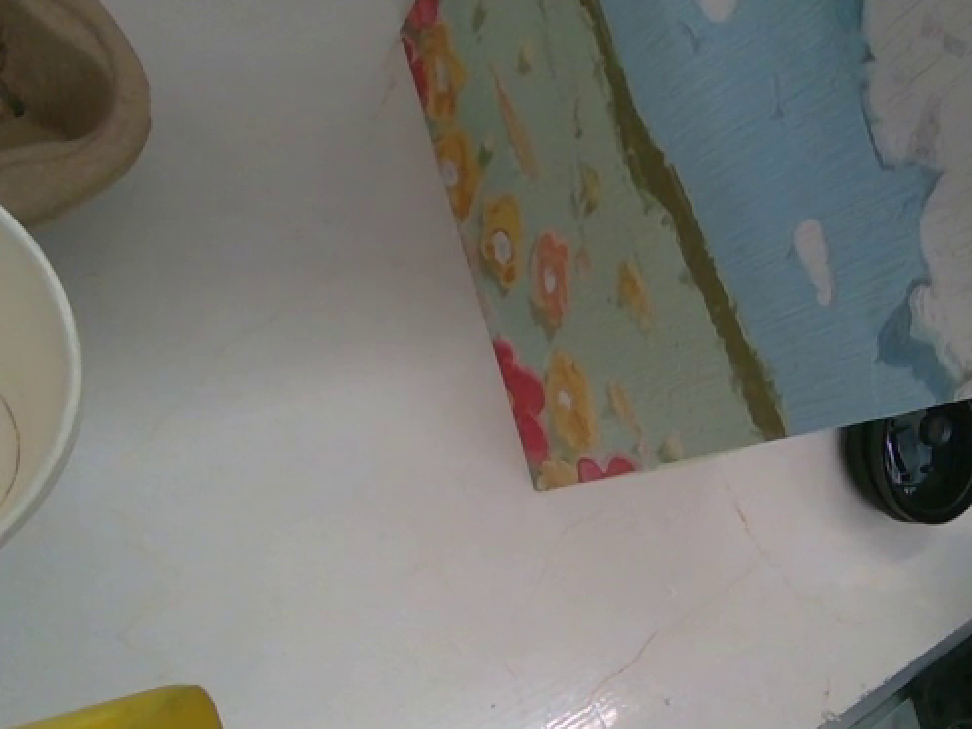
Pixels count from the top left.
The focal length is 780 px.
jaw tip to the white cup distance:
16.6 centimeters.
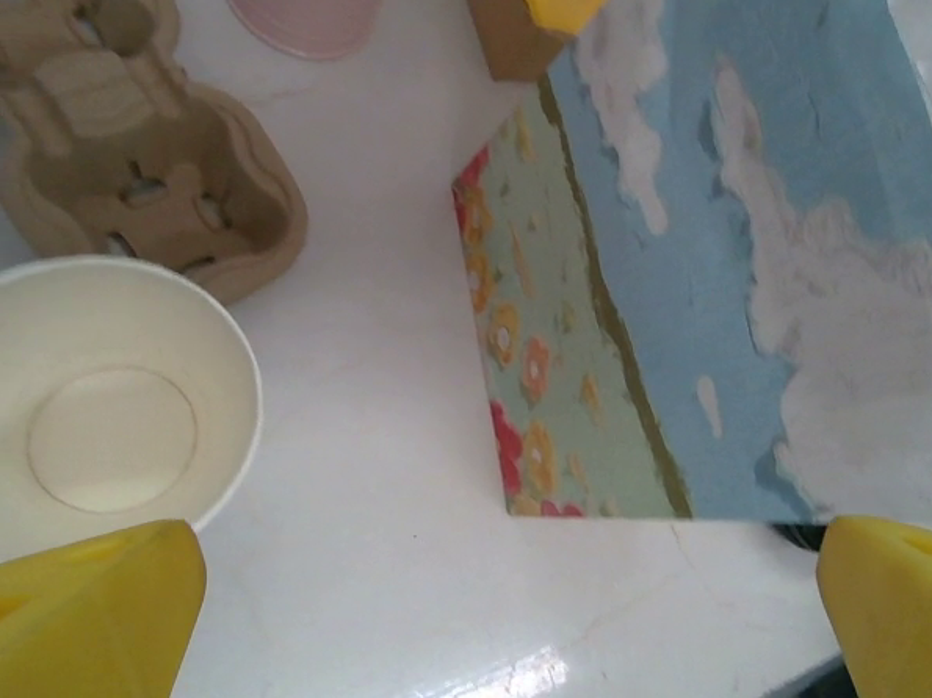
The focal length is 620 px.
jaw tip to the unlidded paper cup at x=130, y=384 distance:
23.3 centimeters.
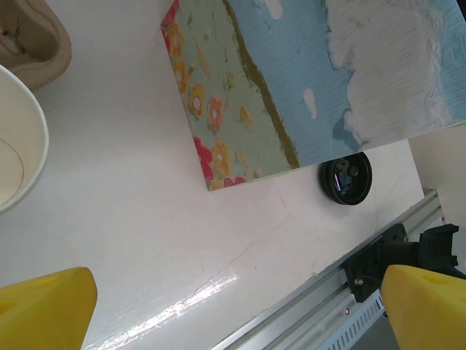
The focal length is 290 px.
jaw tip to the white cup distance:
16.6 centimeters.
